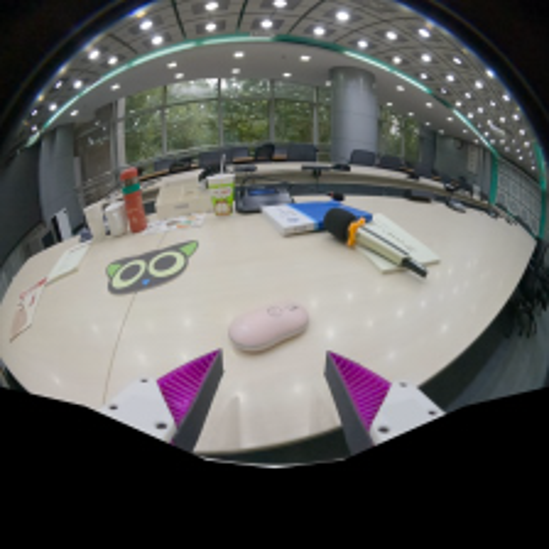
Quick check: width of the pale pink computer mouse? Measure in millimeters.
approximately 46 millimetres
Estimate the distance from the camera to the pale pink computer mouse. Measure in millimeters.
approximately 252 millimetres
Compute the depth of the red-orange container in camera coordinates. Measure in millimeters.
approximately 541 millimetres
